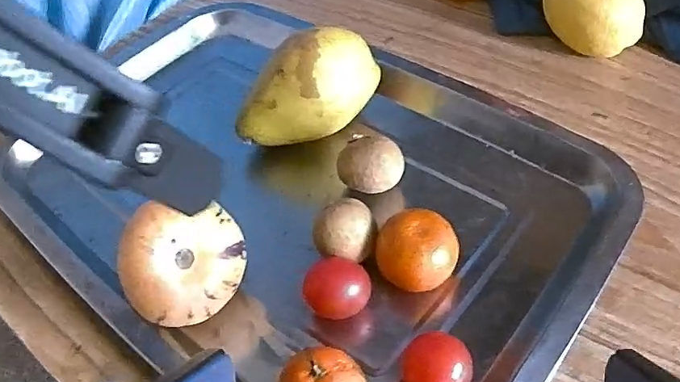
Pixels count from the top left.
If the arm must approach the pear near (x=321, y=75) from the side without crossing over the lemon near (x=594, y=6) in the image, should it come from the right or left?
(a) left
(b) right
a
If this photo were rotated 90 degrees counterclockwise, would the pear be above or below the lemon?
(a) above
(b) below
b
